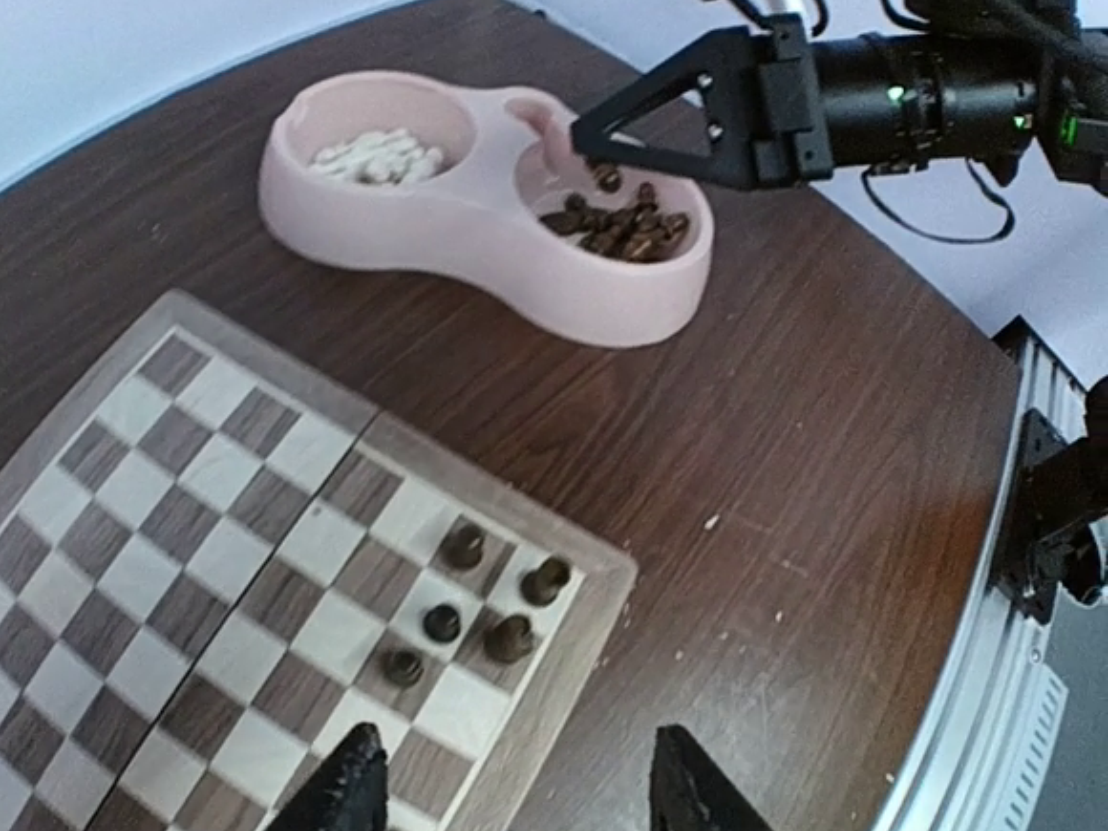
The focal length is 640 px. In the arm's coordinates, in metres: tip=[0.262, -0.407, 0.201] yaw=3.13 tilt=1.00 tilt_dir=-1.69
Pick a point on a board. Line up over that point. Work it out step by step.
Board: pixel (149, 629)
Where the gripper would land: (446, 772)
Gap right in the image: about -0.130 m
Gap up in the image: about 0.044 m
Image right, in the arm's axes = (cos(yaw), sin(yaw)) = (cos(3.13), sin(3.13)) = (-1.000, 0.012)
Image up, in the arm's axes = (-sin(yaw), cos(yaw)) = (-0.012, -1.000)
Move = gap right * image right + gap up * image up = -0.130 * (-1.000, 0.012) + 0.044 * (-0.012, -1.000) = (0.129, -0.046) m
Goal = tip + move = (0.262, -0.407) + (0.129, -0.046) = (0.391, -0.453) m
Length of the move = sqrt(0.129^2 + (-0.046)^2) = 0.137 m
Lined up before moving (within 0.02 m)? 0.137 >= 0.02, so no
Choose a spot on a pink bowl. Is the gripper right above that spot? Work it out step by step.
Pink bowl: pixel (465, 224)
Where the gripper would land: (446, 772)
Gap right in the image: about -0.009 m (measured parallel to the ground, though from here the point appears right of the landing spot)
Gap up in the image: about 0.281 m
Image right, in the arm's axes = (cos(yaw), sin(yaw)) = (cos(3.13), sin(3.13)) = (-1.000, 0.012)
Image up, in the arm's axes = (-sin(yaw), cos(yaw)) = (-0.012, -1.000)
Move = gap right * image right + gap up * image up = -0.009 * (-1.000, 0.012) + 0.281 * (-0.012, -1.000) = (0.006, -0.281) m
Goal = tip + move = (0.262, -0.407) + (0.006, -0.281) = (0.268, -0.688) m
Length of the move = sqrt(0.006^2 + (-0.281)^2) = 0.281 m
Lined up (within 0.02 m)? 0.281 >= 0.02, so no
